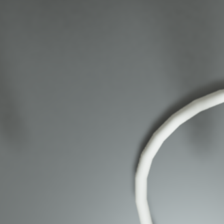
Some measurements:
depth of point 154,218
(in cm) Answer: 17.0 cm
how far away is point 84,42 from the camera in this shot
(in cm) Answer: 16.3 cm
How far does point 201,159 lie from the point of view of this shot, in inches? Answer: 6.4 in
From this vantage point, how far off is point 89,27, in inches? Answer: 6.4 in
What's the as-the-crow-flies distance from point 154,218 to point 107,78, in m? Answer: 0.086 m
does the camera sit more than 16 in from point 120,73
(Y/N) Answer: N
